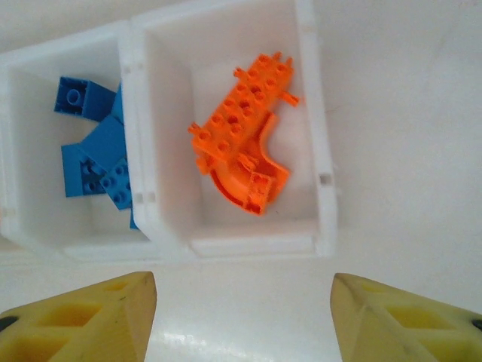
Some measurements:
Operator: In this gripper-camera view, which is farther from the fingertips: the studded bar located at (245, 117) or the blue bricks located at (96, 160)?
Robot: blue bricks
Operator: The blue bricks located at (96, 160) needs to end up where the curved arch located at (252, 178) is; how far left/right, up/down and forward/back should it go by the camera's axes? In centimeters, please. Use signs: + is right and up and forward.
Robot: (+12.8, -1.5, -1.5)
